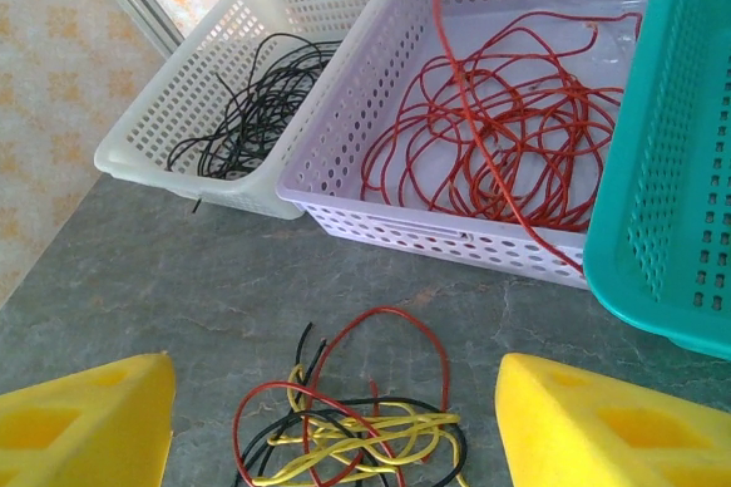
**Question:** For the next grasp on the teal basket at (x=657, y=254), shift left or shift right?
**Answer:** Right

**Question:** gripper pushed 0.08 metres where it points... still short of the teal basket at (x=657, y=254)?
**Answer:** Yes

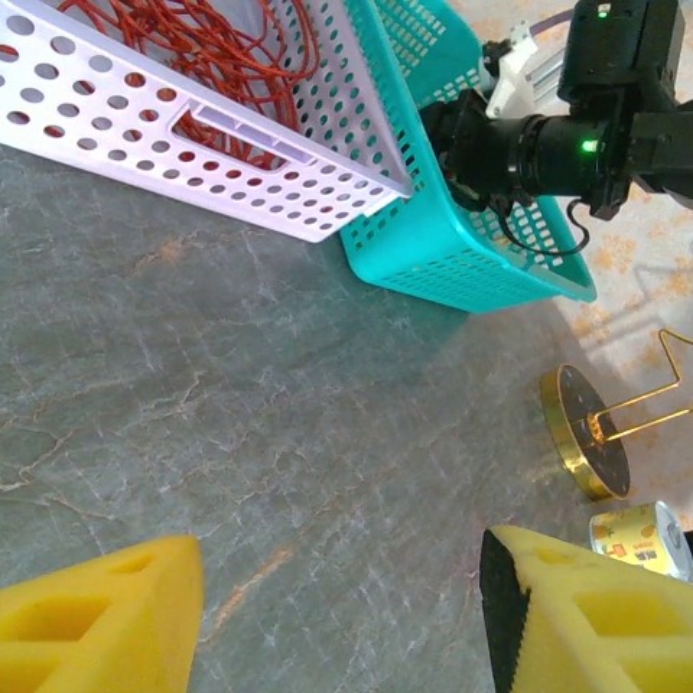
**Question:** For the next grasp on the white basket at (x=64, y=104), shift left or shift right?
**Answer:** Left

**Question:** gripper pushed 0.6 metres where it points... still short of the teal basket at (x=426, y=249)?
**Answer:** No

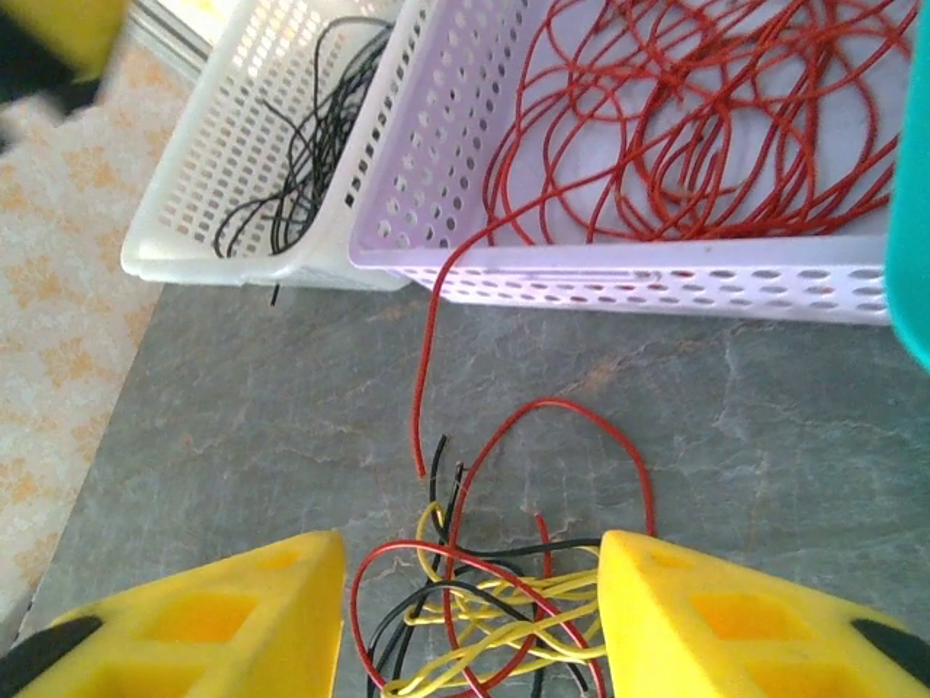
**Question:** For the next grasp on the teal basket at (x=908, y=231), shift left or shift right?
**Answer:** Right

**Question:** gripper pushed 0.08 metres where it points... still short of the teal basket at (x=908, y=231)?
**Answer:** No

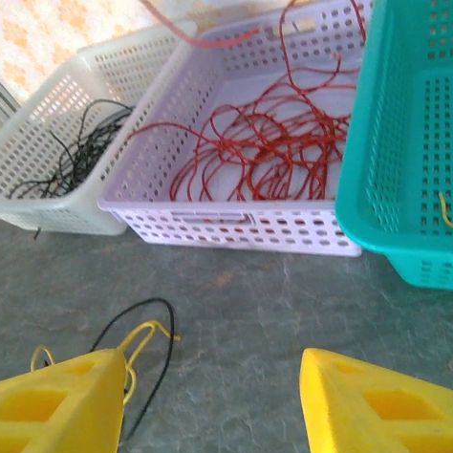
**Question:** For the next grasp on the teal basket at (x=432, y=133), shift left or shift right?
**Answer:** Right

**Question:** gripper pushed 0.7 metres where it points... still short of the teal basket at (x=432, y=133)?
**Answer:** No

